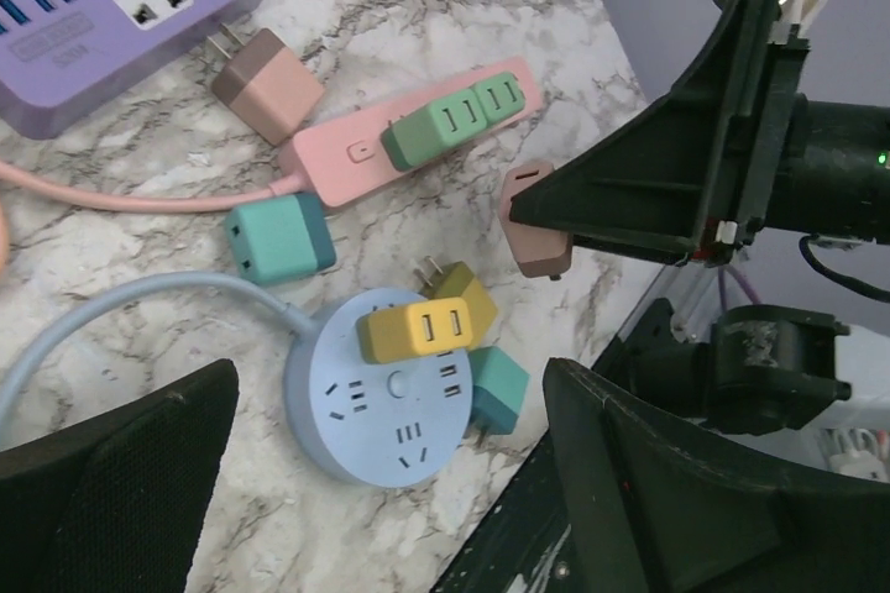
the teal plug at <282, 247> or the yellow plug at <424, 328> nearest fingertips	the yellow plug
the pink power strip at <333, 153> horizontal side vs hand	left
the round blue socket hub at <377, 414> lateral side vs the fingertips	left
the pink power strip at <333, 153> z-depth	29.2 centimetres
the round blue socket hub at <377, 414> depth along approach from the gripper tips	5.4 centimetres
